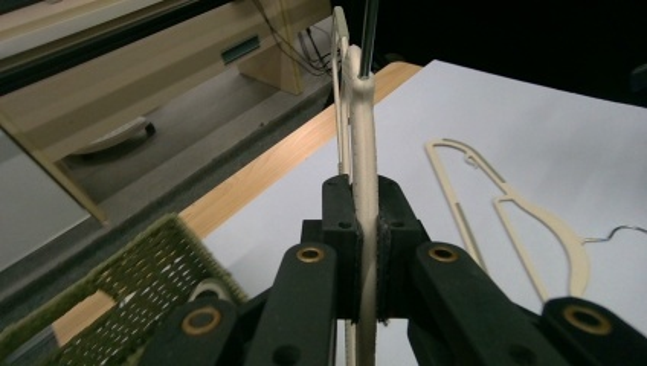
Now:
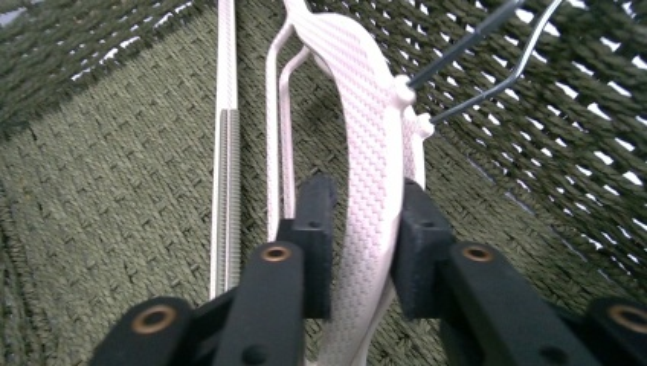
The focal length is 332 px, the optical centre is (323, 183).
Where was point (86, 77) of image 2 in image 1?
out of view
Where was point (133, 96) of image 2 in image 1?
out of view
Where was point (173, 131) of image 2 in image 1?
out of view
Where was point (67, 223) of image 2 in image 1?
out of view
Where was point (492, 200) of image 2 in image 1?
out of view
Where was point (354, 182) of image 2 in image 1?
moved
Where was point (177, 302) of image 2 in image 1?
on the gripper
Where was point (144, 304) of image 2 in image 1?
on the gripper
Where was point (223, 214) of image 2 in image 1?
out of view
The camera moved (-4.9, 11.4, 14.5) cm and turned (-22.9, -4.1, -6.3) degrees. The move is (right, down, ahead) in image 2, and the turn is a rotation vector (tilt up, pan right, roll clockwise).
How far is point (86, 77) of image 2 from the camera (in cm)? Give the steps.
Same point in image 1: out of view, so can't triangulate
Estimated depth ≈ 25.3 cm
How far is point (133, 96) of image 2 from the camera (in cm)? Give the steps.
Same point in image 1: out of view, so can't triangulate
Estimated depth ≈ 24.4 cm
